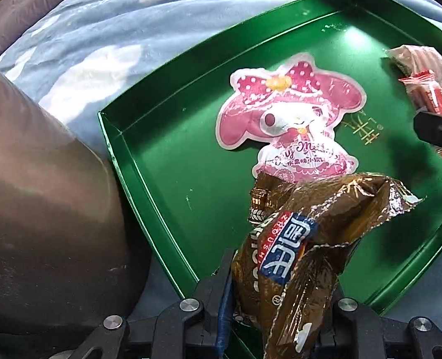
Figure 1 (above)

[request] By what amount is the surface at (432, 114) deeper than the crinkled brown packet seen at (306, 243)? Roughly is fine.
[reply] The surface at (432, 114) is farther by 36mm.
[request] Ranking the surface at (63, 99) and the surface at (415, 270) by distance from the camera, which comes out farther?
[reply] My answer is the surface at (63, 99).
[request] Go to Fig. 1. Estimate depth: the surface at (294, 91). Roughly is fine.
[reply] Approximately 173mm.
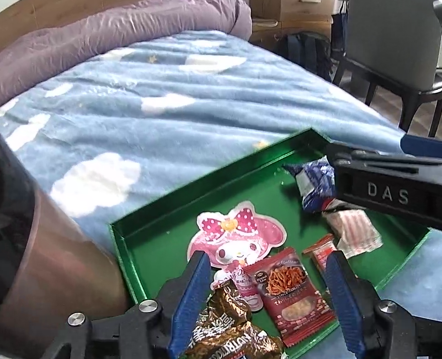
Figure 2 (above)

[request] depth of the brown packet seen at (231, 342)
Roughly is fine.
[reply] Close to 176mm.
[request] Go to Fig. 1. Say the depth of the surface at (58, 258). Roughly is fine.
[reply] 95mm or so.
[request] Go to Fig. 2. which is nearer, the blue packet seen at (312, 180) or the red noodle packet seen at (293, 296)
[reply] That's the red noodle packet.
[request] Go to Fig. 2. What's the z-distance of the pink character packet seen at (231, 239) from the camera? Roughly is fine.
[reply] About 267mm from the camera.
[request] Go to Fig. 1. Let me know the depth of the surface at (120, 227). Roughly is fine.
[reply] Somewhere near 138mm.
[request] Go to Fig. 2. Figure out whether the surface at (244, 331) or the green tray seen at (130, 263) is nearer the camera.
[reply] Looks like the surface at (244, 331).
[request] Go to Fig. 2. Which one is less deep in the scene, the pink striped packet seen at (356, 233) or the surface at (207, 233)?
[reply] The pink striped packet seen at (356, 233) is in front.
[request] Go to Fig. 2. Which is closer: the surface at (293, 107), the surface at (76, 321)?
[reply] the surface at (76, 321)
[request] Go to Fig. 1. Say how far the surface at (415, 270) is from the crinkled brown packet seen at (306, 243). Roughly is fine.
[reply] I get 80mm.
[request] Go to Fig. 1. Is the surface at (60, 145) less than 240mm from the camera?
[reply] yes
